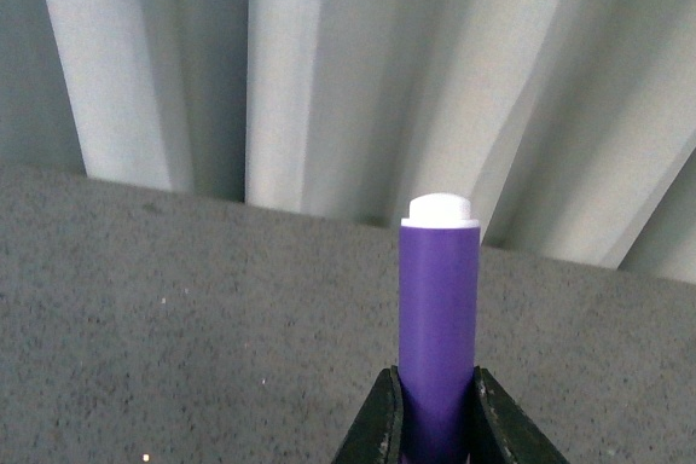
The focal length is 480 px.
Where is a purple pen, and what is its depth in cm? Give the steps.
Pixel: (439, 231)
Edge pixels: (401, 380), (469, 381)
Size in the image = √((469 - 401)² + (381 - 380)²) = 68 px
Real size ≈ 1.3 cm
Depth = focal length · real size / size in the image = 480 · 1.3 / 68 = 9.2 cm
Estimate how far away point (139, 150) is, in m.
0.34
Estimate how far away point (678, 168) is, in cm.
35.7
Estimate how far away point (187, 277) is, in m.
0.30
